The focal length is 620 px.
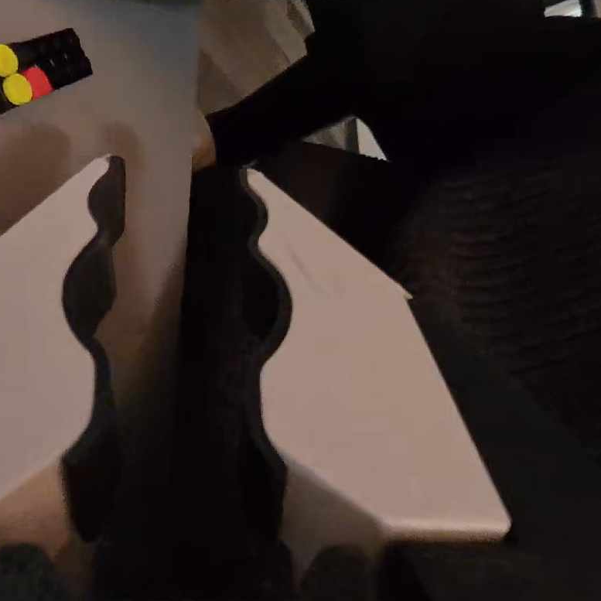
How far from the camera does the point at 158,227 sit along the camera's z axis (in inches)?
8.44

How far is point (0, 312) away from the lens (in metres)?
0.085

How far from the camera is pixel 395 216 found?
28.0 centimetres

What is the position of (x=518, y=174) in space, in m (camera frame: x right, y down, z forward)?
(0.084, -0.053, 0.268)

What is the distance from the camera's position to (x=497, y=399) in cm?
8.5

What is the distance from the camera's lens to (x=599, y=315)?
8.59 inches

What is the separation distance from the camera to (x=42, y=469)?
0.219ft

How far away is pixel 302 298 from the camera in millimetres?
96

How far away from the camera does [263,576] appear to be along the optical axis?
16.7 cm

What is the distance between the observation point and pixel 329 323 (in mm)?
92
